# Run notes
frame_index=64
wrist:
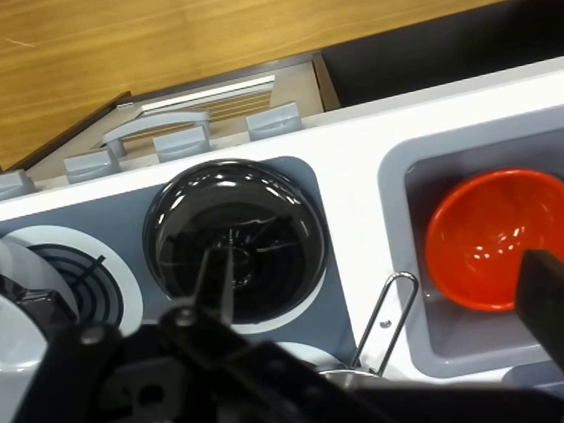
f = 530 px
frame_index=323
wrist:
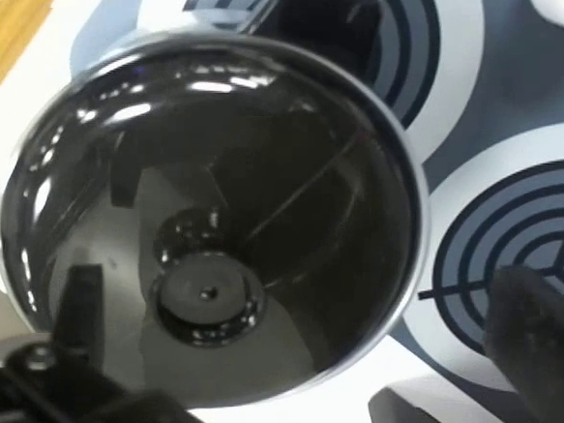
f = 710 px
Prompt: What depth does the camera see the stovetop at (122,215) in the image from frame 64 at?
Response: 33.9 centimetres

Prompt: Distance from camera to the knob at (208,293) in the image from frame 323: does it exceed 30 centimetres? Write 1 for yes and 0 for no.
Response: 0

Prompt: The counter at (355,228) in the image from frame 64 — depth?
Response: 34.4 centimetres

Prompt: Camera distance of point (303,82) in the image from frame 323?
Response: 17.7 centimetres

